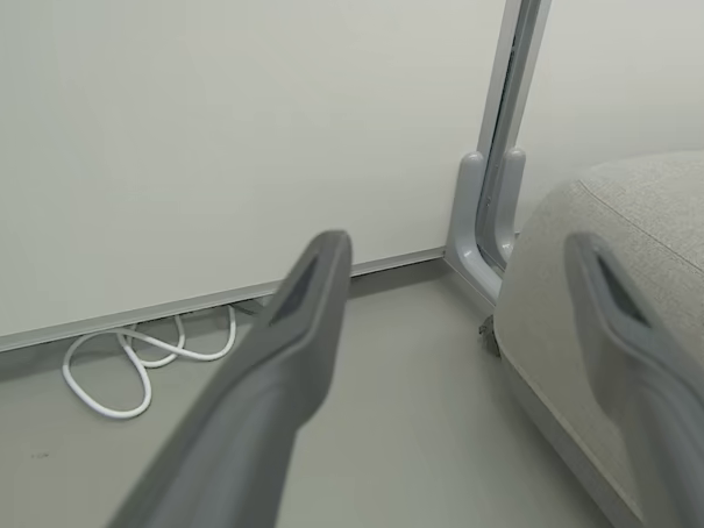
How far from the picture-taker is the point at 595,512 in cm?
60.6

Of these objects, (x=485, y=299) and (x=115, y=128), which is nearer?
(x=115, y=128)

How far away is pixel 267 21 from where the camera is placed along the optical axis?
0.600 metres

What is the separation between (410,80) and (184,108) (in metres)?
0.263

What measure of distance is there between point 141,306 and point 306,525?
0.321 meters

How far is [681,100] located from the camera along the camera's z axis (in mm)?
912

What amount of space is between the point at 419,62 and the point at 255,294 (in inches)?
14.58

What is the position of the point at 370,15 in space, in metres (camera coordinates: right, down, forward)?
(0.020, -0.283, 0.633)

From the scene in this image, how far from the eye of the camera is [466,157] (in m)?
0.803

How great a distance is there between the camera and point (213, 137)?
65.5 centimetres

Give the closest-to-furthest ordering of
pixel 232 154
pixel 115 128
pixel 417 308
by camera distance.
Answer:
pixel 115 128, pixel 232 154, pixel 417 308

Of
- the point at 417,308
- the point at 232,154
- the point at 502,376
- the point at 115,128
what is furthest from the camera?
the point at 417,308

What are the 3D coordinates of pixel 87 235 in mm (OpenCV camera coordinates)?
(-274, -33, 669)

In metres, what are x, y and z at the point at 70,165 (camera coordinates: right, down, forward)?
(-0.273, -0.099, 0.619)

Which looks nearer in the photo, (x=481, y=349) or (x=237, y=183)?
(x=237, y=183)

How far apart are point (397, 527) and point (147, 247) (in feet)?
1.344

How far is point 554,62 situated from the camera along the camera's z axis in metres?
0.763

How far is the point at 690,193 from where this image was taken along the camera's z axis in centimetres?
47.7

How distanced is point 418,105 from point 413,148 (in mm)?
61

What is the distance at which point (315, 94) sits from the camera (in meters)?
0.667

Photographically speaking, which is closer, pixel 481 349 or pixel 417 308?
pixel 481 349

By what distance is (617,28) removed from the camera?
2.523ft

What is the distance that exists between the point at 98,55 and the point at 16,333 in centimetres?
32.4
